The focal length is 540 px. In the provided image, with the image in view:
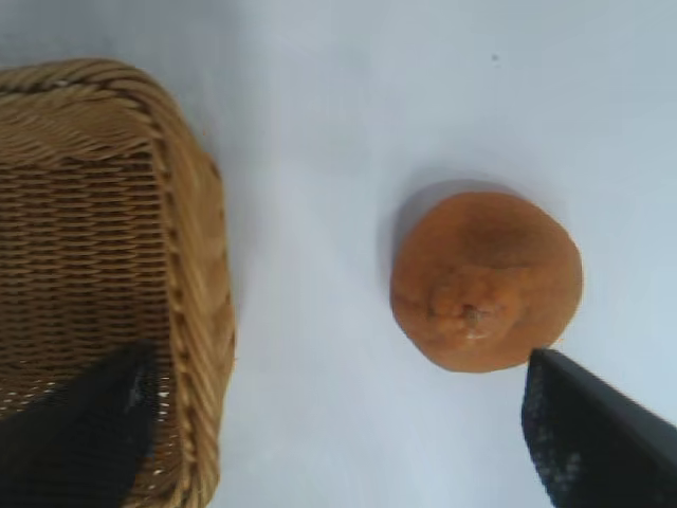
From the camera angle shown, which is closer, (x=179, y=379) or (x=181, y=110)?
(x=179, y=379)

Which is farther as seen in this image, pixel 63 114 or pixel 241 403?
pixel 241 403

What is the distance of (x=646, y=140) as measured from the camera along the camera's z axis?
0.256 m

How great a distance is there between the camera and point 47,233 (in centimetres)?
31.0

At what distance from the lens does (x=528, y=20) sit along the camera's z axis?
0.257 metres

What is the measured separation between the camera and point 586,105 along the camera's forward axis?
258 millimetres

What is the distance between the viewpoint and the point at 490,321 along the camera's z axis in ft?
0.683

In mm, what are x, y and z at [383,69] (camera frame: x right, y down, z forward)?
(20, -86, 270)

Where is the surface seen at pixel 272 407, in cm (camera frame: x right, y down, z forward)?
(-3.9, 9.3, 30.5)

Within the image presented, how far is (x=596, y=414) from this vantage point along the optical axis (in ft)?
0.304

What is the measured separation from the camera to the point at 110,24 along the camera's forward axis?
28.8 centimetres

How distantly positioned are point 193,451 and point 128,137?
0.155 m

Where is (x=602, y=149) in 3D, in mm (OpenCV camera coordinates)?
(123, -44, 259)

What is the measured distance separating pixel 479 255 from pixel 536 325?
36 mm

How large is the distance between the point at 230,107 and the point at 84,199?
0.098 m

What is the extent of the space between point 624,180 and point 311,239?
0.509 ft

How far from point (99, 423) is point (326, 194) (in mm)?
199

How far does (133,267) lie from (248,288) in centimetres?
6.5

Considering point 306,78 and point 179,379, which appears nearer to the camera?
point 179,379

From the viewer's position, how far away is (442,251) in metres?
0.237

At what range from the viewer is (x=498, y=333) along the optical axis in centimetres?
21.1
